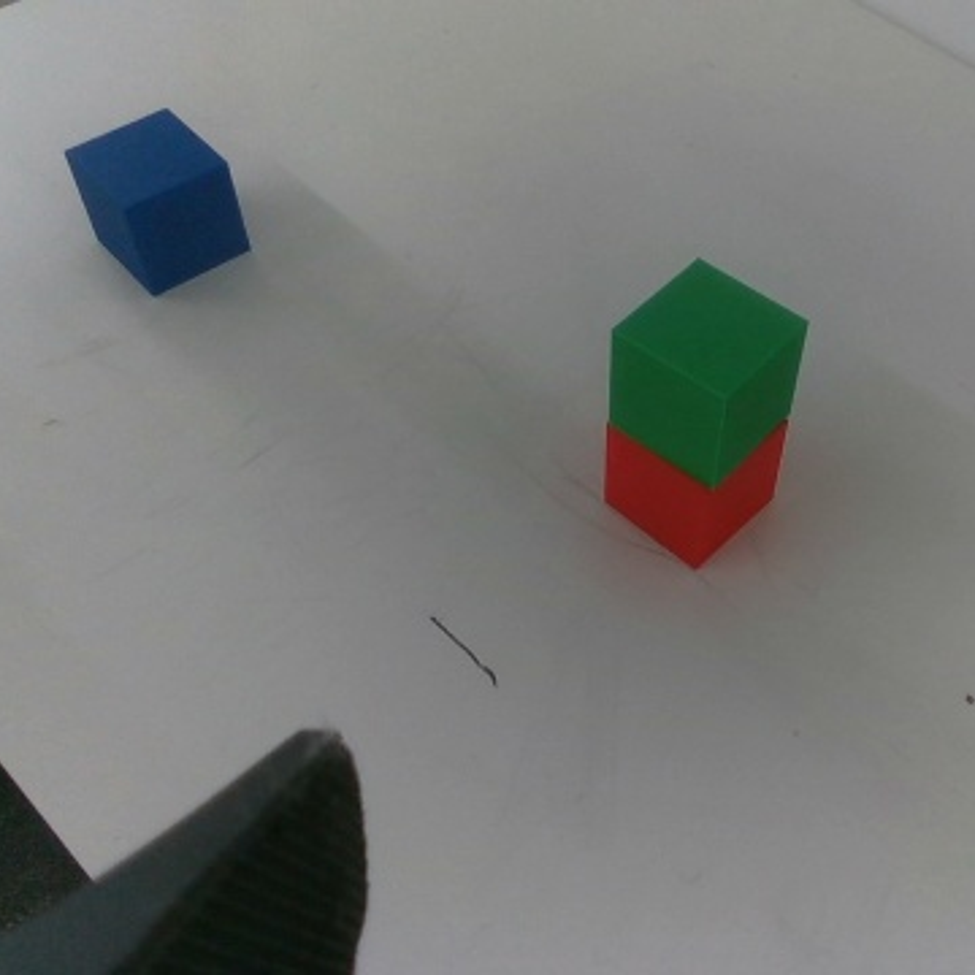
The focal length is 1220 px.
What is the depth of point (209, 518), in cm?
48.4
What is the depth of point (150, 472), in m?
0.496
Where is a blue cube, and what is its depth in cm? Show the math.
Position in the image: (161, 196)
Endpoints: (96, 229), (228, 172)
Size in pixels = √((228 − 96)² + (229 − 172)²) = 144 px
Physical size ≈ 6.6 cm
Distance from the camera = focal length × physical size ÷ size in pixels = 1220 × 6.6 ÷ 144 = 55.9 cm
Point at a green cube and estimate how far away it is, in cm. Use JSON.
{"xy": [705, 366], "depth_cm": 40.8}
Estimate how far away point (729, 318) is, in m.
0.422
